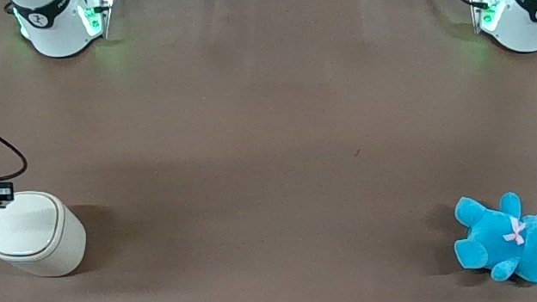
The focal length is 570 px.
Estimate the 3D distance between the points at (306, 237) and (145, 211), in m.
0.335
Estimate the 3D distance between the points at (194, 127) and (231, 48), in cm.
21.0
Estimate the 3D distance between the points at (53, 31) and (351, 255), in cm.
79.5
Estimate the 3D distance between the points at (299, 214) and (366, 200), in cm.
14.1
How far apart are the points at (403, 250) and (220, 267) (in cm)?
36.0
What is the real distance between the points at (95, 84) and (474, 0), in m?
0.890
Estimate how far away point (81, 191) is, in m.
1.186
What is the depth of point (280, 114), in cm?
123.1
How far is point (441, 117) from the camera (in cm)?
122.1
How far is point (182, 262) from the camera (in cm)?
111.8
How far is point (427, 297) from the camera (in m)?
1.081
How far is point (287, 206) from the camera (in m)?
1.157
